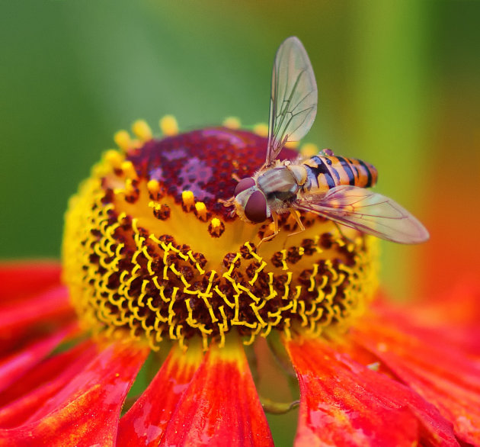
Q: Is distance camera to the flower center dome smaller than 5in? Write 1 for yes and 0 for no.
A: 1
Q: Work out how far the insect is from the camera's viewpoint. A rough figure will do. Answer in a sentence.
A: The insect appears at a camera distance of 3in.
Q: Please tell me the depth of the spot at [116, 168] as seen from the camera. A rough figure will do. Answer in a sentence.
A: The scene depth at the spot at [116, 168] is 3in.
